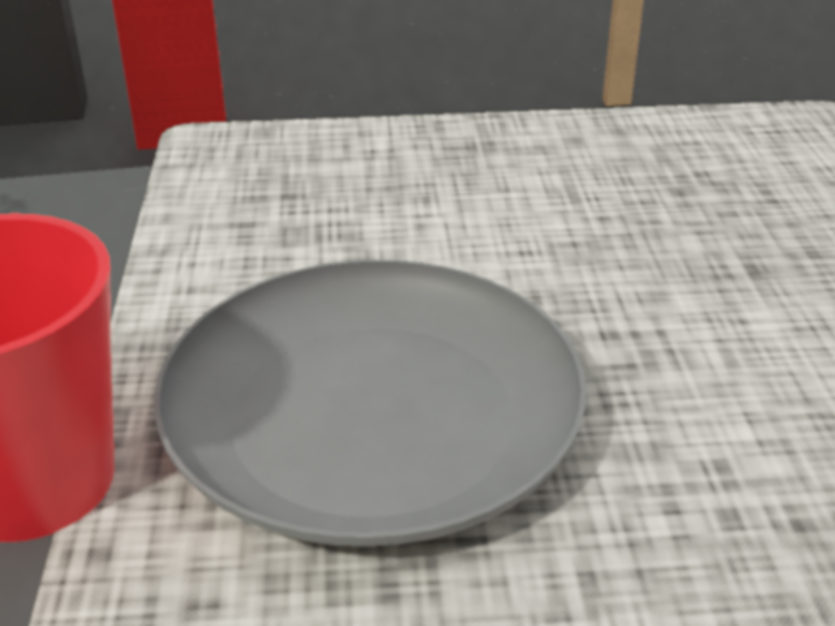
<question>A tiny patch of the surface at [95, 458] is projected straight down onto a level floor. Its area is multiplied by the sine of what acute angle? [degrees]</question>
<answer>8</answer>
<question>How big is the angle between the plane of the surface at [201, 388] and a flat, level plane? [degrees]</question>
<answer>28</answer>
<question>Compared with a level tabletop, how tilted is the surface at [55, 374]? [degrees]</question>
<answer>82</answer>
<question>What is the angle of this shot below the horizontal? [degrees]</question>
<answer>36</answer>
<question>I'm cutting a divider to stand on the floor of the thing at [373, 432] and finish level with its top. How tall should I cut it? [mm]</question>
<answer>17</answer>
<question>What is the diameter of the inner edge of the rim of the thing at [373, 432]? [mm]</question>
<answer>142</answer>
